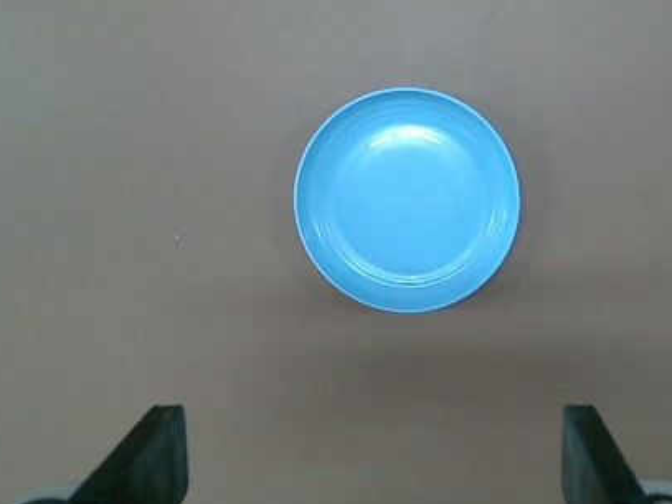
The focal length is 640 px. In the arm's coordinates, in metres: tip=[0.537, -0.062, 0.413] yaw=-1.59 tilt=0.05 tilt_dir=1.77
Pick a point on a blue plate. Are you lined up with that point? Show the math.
Blue plate: at (405, 187)
Spot straight below the gripper: (429, 200)
Gap right in the image ≈ -0.021 m
Gap up in the image ≈ 0.012 m
Image right, in the arm's axes = (cos(yaw), sin(yaw)) = (cos(-1.59), sin(-1.59)) = (-0.019, -1.000)
Image up, in the arm's axes = (-sin(yaw), cos(yaw)) = (1.000, -0.019)
Move = gap right * image right + gap up * image up = -0.021 * (-0.019, -1.000) + 0.012 * (1.000, -0.019) = (0.012, 0.021) m
Target = tip + move = (0.537, -0.062) + (0.012, 0.021) = (0.549, -0.041) m
Distance to move = sqrt(0.012^2 + 0.021^2) = 0.024 m
Lined up (within 0.02 m)? 0.024 >= 0.02, so no
